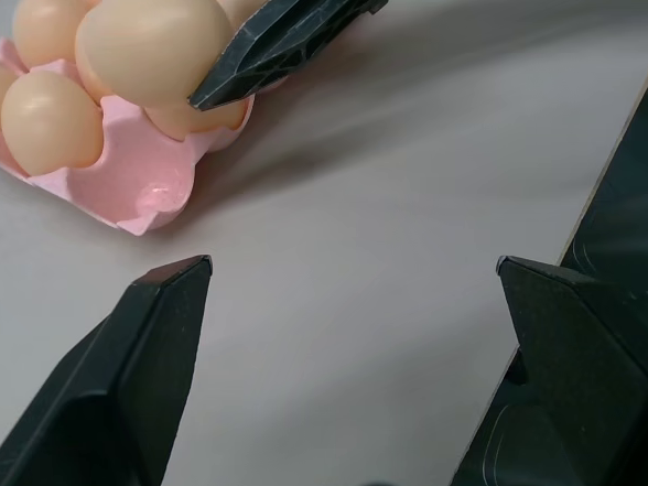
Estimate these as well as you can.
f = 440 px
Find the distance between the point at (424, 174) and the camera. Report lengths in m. 0.201
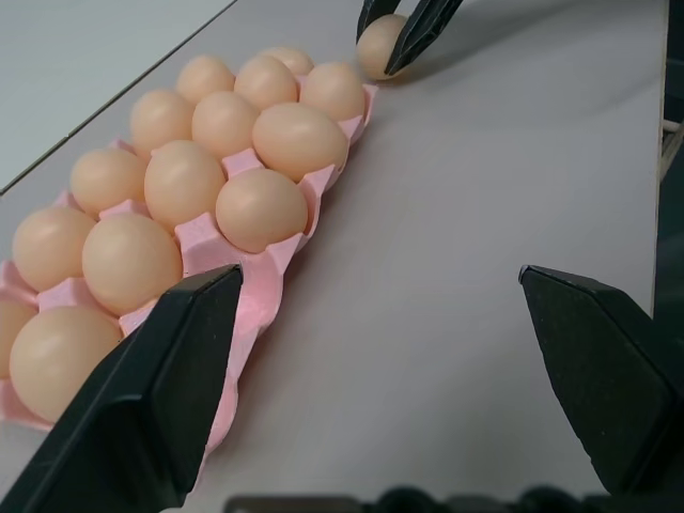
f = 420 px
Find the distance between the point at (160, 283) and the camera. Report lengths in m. 0.170
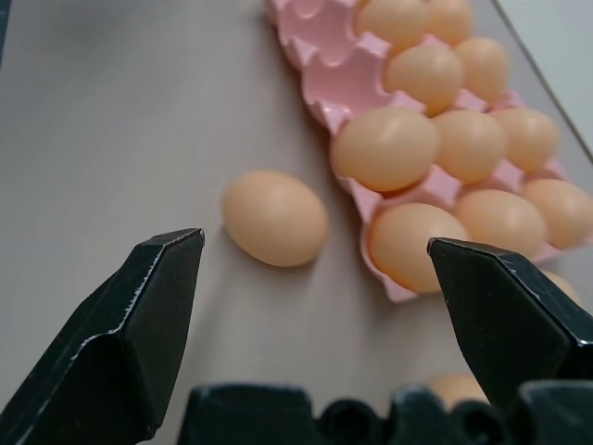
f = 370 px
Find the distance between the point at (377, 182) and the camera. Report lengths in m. 0.167
